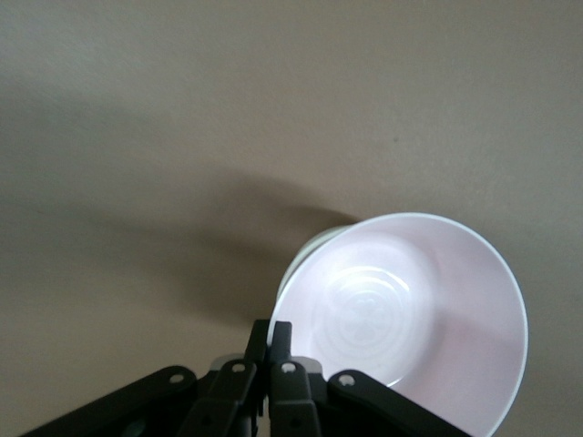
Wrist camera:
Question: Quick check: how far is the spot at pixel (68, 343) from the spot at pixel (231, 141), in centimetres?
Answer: 20.2 centimetres

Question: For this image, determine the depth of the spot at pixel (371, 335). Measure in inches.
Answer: 7.7 inches

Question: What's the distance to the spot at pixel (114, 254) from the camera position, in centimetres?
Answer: 26.1 centimetres

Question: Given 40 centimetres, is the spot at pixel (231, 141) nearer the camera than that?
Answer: yes

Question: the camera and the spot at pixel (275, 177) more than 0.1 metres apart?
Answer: yes

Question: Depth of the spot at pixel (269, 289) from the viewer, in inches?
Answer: 10.9 inches

